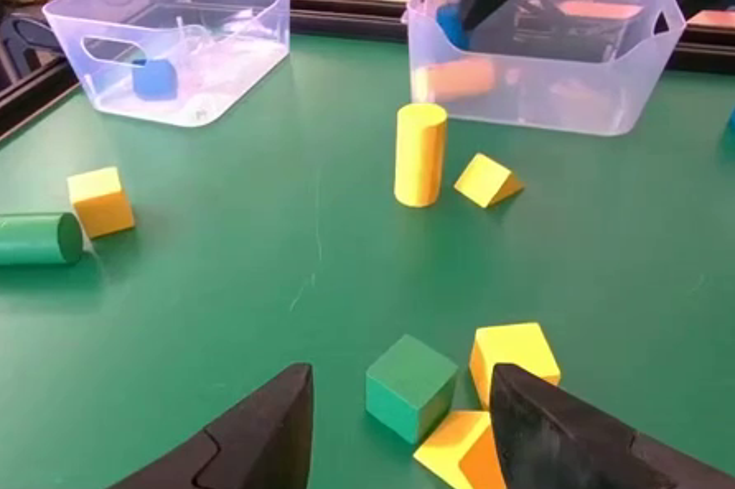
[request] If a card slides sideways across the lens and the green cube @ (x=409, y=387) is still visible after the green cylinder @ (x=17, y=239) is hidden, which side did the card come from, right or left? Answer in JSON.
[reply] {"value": "left"}
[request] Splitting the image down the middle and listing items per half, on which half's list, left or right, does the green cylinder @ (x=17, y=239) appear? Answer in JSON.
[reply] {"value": "left"}
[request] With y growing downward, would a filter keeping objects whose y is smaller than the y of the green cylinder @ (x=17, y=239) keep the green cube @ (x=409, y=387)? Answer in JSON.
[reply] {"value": "no"}
